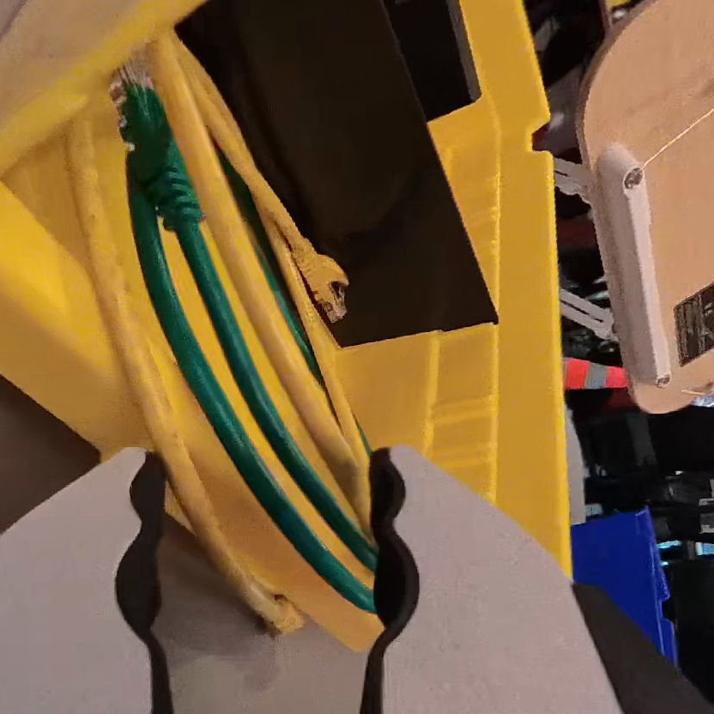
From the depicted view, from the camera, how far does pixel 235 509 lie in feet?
0.55

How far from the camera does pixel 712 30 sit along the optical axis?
47.4 centimetres

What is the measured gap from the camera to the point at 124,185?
17.9cm

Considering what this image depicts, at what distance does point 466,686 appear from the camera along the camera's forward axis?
73mm

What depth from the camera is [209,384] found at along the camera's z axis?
143 millimetres

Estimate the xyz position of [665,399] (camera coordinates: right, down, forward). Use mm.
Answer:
(264, 47, 646)

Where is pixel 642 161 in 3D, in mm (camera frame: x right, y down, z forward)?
(176, -114, 503)

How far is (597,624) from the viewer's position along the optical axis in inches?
3.32

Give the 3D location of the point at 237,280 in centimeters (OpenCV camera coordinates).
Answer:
(-2.7, -1.5, 15.6)

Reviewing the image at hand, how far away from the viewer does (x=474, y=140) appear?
0.41 meters

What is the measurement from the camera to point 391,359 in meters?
0.33

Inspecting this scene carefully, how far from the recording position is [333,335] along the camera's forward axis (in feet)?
1.11
